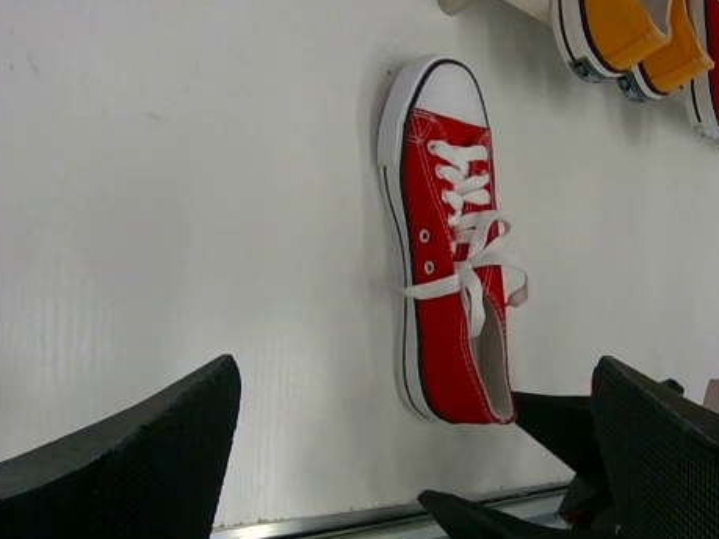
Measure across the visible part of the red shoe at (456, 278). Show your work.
Actual size ≈ 24.2 cm
Endpoints: (436, 59), (470, 422)
Size in pixels = √((470 − 436)² + (422 − 59)²) = 365 px
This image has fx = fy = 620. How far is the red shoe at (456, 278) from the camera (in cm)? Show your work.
Distance from the camera = focal length × actual size / size in pixels = 620 × 24.2 / 365 = 41.1 cm
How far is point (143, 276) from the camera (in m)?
0.313
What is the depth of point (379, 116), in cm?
42.1
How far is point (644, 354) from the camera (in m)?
0.604
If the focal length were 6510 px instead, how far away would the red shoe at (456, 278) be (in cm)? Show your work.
Distance from the camera = focal length × actual size / size in pixels = 6510 × 24.2 / 365 = 431.6 cm
